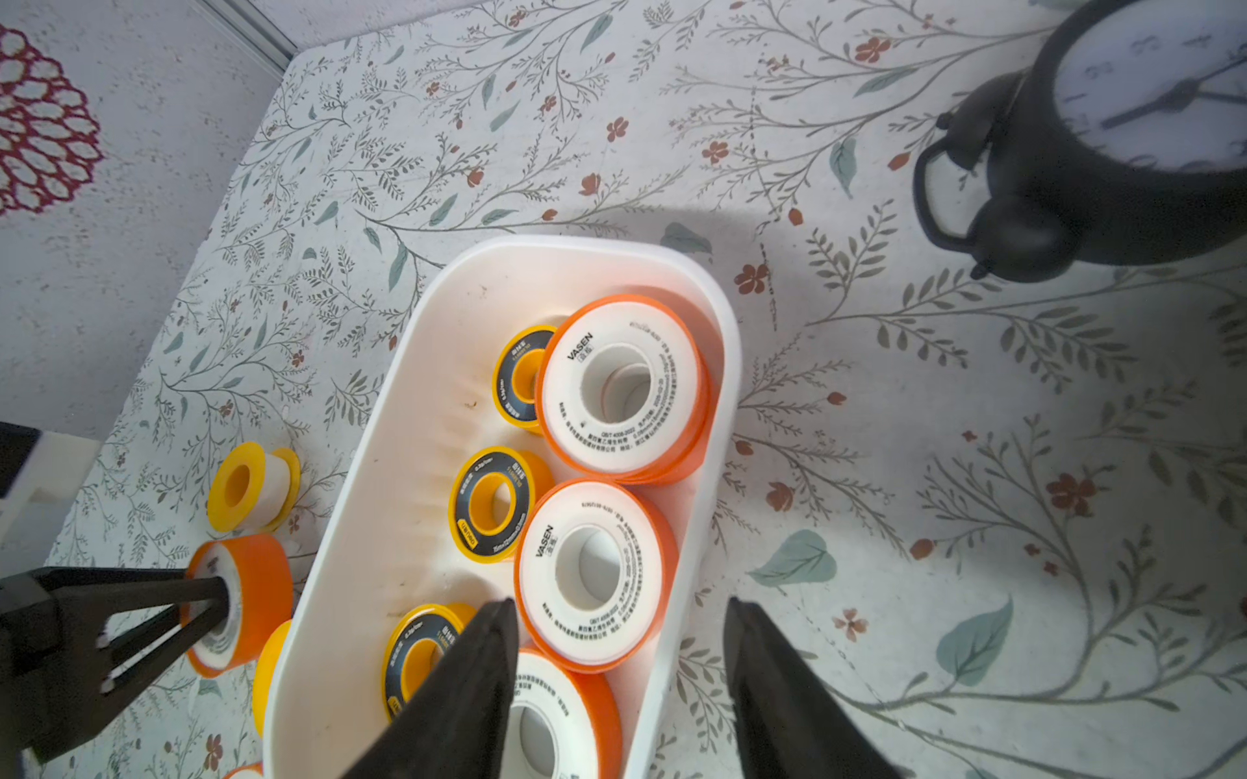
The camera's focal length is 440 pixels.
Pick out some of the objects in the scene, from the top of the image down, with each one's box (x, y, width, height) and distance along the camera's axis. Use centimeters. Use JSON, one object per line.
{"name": "white plastic bin", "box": [263, 236, 478, 543], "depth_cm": 22.0}
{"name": "yellow tape roll", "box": [492, 325, 65, 109], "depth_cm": 24.3}
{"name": "yellow tape roll", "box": [448, 447, 105, 116], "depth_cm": 22.0}

